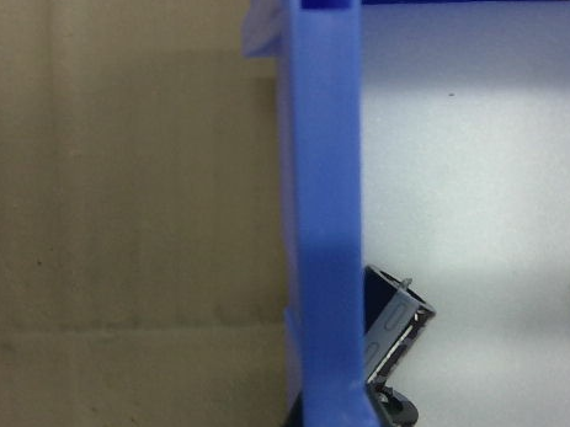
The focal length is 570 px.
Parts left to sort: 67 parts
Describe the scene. A blue plastic wall runs down the middle of the view, with plain brown cardboard-like material on the left. On the right is a pale grey surface, where a grey and black metallic-looking part lies at an angle against the wall. A small dark rounded piece is near the bottom edge.
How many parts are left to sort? 67 parts
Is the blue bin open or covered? Open, as far as visible.
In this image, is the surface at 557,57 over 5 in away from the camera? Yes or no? yes
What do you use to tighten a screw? A screwdriver
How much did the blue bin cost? Can't tell from the photo.
